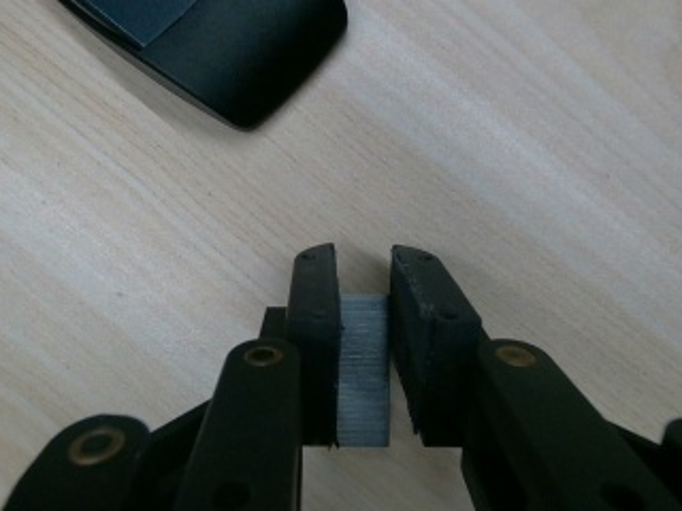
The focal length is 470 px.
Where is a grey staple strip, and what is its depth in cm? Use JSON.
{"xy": [363, 388], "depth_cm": 8.6}
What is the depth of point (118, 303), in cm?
11.6
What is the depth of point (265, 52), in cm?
10.5
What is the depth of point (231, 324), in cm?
11.4
